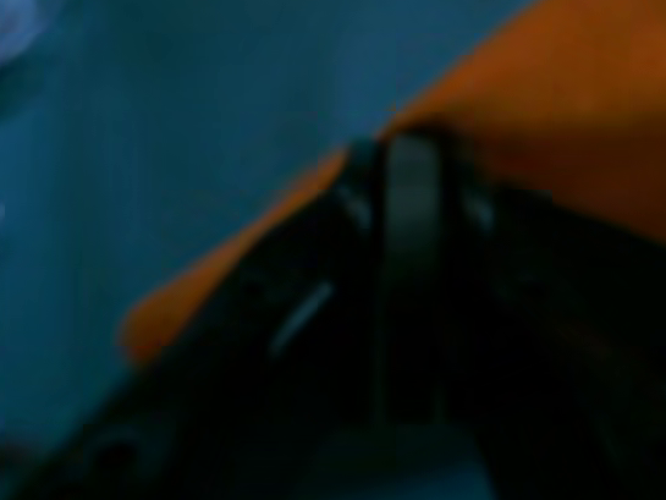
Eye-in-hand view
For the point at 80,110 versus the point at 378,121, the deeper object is the point at 80,110.
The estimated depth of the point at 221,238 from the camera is 0.280 meters.
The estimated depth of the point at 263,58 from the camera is 0.290 meters.
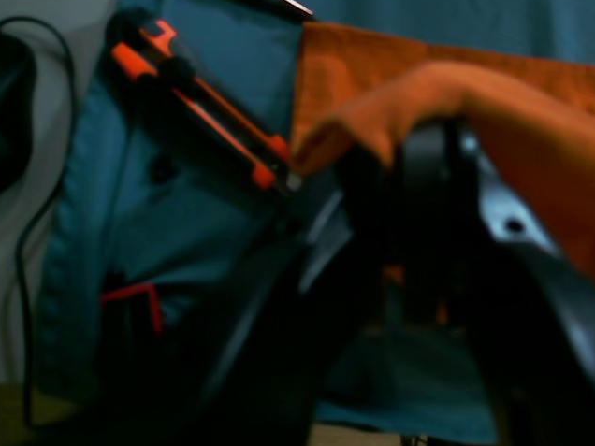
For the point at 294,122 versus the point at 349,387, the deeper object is the point at 294,122.
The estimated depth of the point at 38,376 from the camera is 0.297 meters.
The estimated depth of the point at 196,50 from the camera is 0.349 meters.
